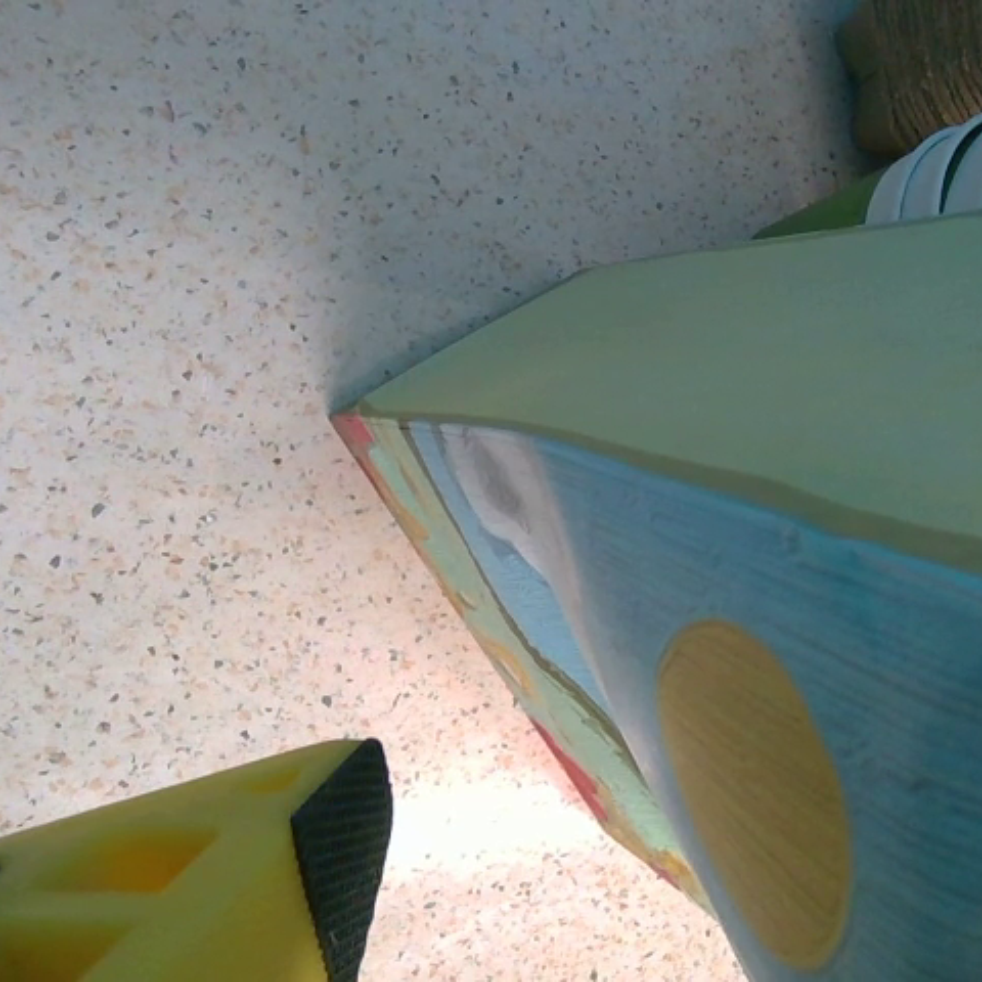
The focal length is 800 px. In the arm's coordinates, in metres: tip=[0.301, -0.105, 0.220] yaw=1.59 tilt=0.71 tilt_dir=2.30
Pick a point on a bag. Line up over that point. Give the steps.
Bag: at (878, 614)
Where the gripper would land: (290, 574)
Gap right in the image: about -0.002 m
Gap up in the image: about 0.027 m (measured in the arm's xy plane; from this camera angle, the point appears below the landing spot)
Image right, in the arm's axes = (cos(yaw), sin(yaw)) = (cos(1.59), sin(1.59)) = (-0.019, 1.000)
Image up, in the arm's axes = (-sin(yaw), cos(yaw)) = (-1.000, -0.019)
Move = gap right * image right + gap up * image up = -0.002 * (-0.019, 1.000) + 0.027 * (-1.000, -0.019) = (-0.027, -0.003) m
New position = tip + move = (0.301, -0.105) + (-0.027, -0.003) = (0.274, -0.108) m
Distance to move = sqrt((-0.027)^2 + (-0.003)^2) = 0.027 m
Lined up already (within 0.02 m)? 0.027 >= 0.02, so no
